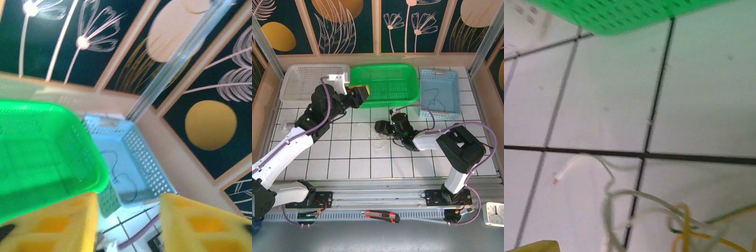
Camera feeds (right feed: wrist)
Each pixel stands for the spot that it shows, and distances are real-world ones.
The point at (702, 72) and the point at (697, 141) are 41 millimetres apart.
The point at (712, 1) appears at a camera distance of 171 millimetres.
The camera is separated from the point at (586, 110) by 225 millimetres.
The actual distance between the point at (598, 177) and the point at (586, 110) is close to 55 millimetres.
